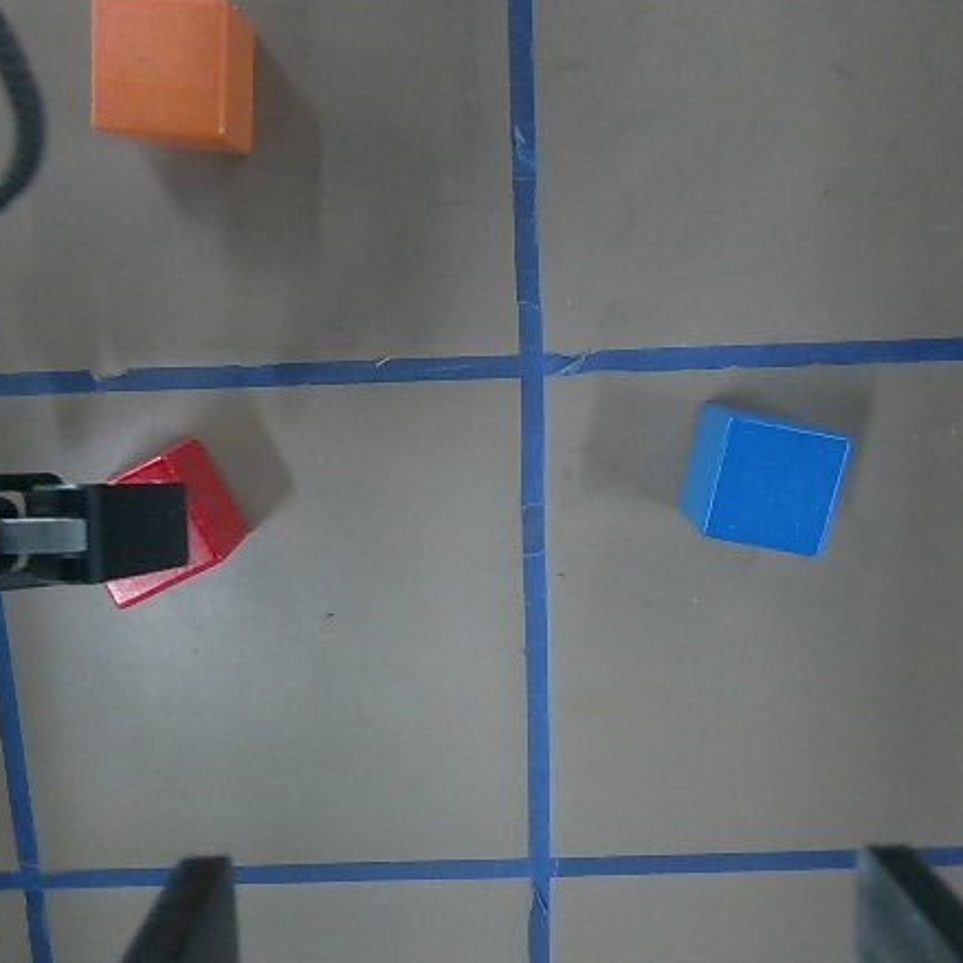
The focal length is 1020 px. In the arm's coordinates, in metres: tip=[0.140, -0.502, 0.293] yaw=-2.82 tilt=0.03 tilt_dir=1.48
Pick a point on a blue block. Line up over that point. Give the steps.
Blue block: at (764, 473)
Spot straight below the gripper: (501, 541)
Offset right in the image ≈ 0.101 m
Offset up in the image ≈ 0.034 m
Image right, in the arm's axes = (cos(yaw), sin(yaw)) = (cos(-2.82), sin(-2.82)) = (-0.949, -0.316)
Image up, in the arm's axes = (-sin(yaw), cos(yaw)) = (0.316, -0.949)
Move = offset right × image right + offset up × image up = 0.101 × (-0.949, -0.316) + 0.034 × (0.316, -0.949) = (-0.085, -0.064) m
Goal = tip + move = (0.140, -0.502) + (-0.085, -0.064) = (0.055, -0.566) m
Distance to move = √((-0.085)² + (-0.064)²) = 0.106 m
Lined up before moving (within 0.02 m)? 0.106 ≥ 0.02, so no
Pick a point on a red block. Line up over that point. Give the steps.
Red block: at (212, 515)
Spot straight below the gripper: (501, 541)
Offset right in the image ≈ -0.119 m
Offset up in the image ≈ 0.019 m
Image right, in the arm's axes = (cos(yaw), sin(yaw)) = (cos(-2.82), sin(-2.82)) = (-0.949, -0.316)
Image up, in the arm's axes = (-sin(yaw), cos(yaw)) = (0.316, -0.949)
Move = offset right × image right + offset up × image up = -0.119 × (-0.949, -0.316) + 0.019 × (0.316, -0.949) = (0.119, 0.020) m
Goal = tip + move = (0.140, -0.502) + (0.119, 0.020) = (0.259, -0.482) m
Distance to move = √(0.119² + 0.020²) = 0.121 m
Lined up before moving (within 0.02 m)? 0.121 ≥ 0.02, so no
